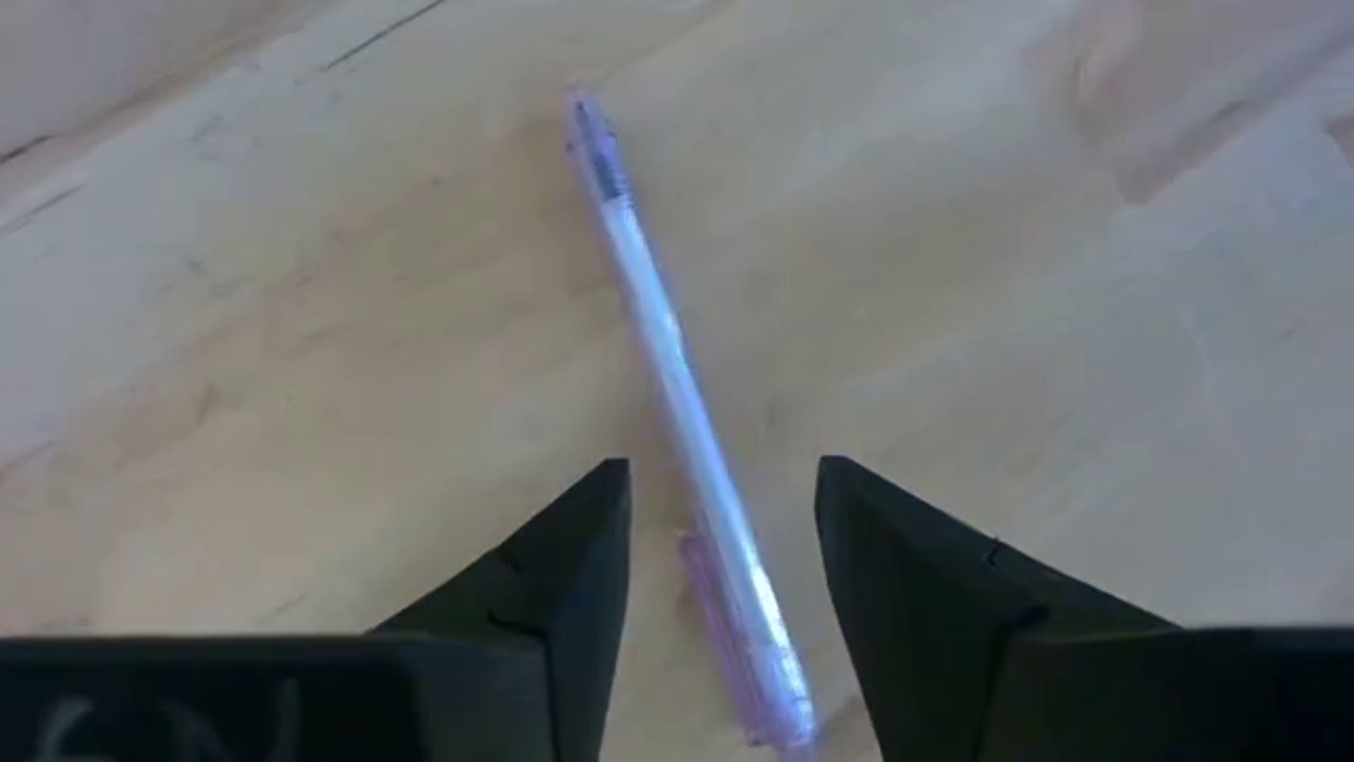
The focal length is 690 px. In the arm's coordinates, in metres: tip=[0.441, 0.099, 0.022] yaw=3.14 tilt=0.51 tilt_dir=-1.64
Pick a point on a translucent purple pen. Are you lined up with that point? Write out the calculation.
Translucent purple pen: at (671, 382)
Going straight down, the gripper lands at: (721, 491)
Error right in the image ≈ -0.010 m
Error up in the image ≈ 0.022 m
Image right, in the arm's axes = (cos(yaw), sin(yaw)) = (cos(3.14), sin(3.14)) = (-1.000, 0.002)
Image up, in the arm's axes = (-sin(yaw), cos(yaw)) = (-0.002, -1.000)
Move = error right × image right + error up × image up = -0.010 × (-1.000, 0.002) + 0.022 × (-0.002, -1.000) = (0.010, -0.022) m
Goal = tip + move = (0.441, 0.099) + (0.010, -0.022) = (0.451, 0.077) m
Length of the move = √(0.010² + (-0.022)²) = 0.024 m
Lined up (within 0.02 m)? 0.024 ≥ 0.02, so no
